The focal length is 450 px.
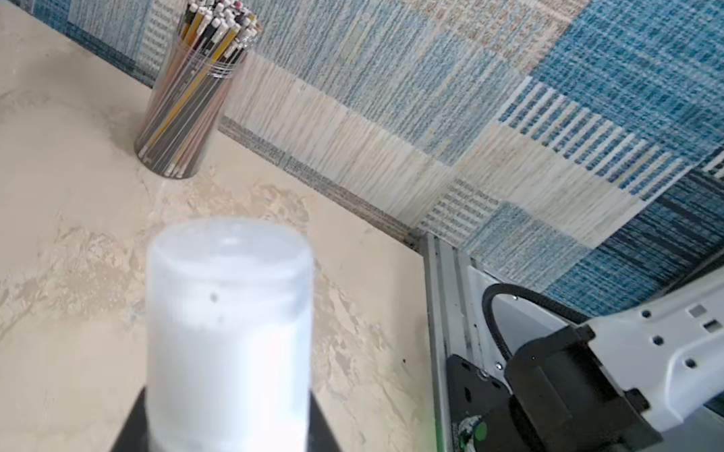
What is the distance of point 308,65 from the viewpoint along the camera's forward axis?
2.026 feet

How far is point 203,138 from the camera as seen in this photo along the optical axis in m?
0.48

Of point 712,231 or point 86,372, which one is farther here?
point 712,231

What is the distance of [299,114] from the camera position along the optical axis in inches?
25.82

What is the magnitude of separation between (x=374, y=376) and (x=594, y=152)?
1.280 ft

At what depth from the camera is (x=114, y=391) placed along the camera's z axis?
0.31 meters

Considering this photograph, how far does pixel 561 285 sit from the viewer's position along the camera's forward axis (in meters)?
0.78

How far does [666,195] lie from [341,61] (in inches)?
16.60

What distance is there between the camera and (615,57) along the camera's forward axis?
23.44 inches

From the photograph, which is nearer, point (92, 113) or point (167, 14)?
point (92, 113)

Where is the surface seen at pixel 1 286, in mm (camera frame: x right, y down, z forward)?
(-273, 48, 299)

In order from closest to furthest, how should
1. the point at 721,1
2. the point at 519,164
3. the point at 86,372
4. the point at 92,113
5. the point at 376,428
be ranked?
the point at 86,372 → the point at 376,428 → the point at 92,113 → the point at 721,1 → the point at 519,164

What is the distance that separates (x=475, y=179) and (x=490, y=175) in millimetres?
19

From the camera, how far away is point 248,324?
0.06m

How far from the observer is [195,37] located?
1.296ft

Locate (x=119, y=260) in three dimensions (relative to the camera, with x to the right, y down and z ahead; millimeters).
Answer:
(-218, 32, 378)

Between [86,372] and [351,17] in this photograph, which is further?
[351,17]

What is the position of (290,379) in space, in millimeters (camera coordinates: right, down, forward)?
(-11, 20, 67)

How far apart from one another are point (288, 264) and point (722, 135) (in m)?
0.71

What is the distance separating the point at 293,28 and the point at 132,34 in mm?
256

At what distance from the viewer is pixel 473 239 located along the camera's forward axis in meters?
0.74

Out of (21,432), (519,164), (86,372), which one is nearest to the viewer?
(21,432)

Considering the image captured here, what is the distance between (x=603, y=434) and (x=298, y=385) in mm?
372
